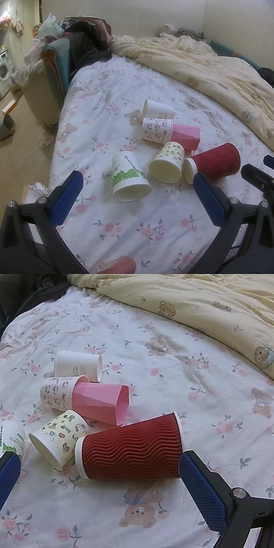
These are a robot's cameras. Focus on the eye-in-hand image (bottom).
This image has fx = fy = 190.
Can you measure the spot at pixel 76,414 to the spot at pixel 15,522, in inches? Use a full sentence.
The distance from the spot at pixel 76,414 to the spot at pixel 15,522 is 7.4 inches.

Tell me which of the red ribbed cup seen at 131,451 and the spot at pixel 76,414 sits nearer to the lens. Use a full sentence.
Of the red ribbed cup seen at 131,451 and the spot at pixel 76,414, the camera is closer to the red ribbed cup seen at 131,451.

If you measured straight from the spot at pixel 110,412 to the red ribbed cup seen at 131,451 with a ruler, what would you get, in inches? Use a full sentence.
The Euclidean distance from the spot at pixel 110,412 to the red ribbed cup seen at 131,451 measures 3.3 inches.

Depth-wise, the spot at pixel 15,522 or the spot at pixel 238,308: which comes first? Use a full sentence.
Looking at the spot at pixel 15,522 and the spot at pixel 238,308, the camera sits closer to the spot at pixel 15,522.

